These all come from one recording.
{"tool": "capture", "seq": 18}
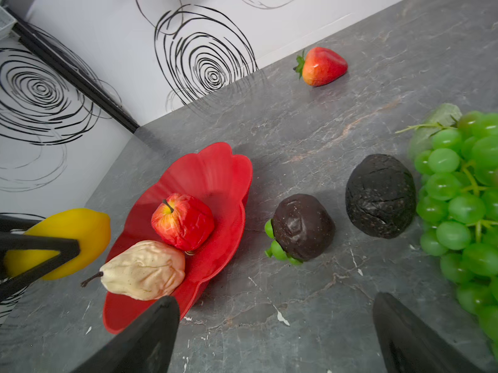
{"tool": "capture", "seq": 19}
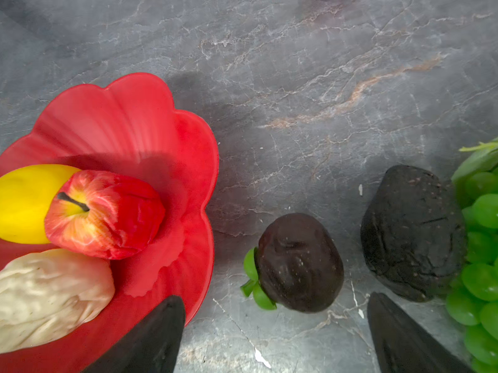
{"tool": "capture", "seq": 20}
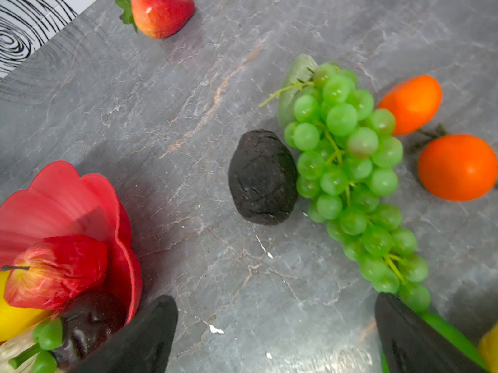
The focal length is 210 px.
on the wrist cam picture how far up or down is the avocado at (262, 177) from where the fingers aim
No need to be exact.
up 1 in
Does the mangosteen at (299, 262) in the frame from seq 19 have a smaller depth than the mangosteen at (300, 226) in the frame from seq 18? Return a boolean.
true
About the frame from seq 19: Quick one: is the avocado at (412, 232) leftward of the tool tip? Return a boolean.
false
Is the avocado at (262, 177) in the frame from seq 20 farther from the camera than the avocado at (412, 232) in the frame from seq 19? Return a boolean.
true
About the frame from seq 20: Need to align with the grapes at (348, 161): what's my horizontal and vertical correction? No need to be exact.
right 2 in and up 1 in
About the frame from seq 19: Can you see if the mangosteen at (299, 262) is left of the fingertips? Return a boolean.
false
